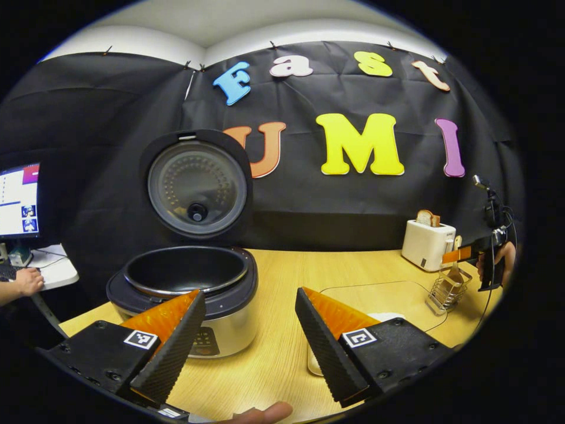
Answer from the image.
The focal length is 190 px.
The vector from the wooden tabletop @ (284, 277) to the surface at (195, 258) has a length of 27 centimeters.
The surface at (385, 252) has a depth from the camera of 64 centimeters.
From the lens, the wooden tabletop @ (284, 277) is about 49 centimeters away.
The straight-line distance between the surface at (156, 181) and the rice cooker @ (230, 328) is 30 centimeters.
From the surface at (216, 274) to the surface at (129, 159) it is 78 centimeters.
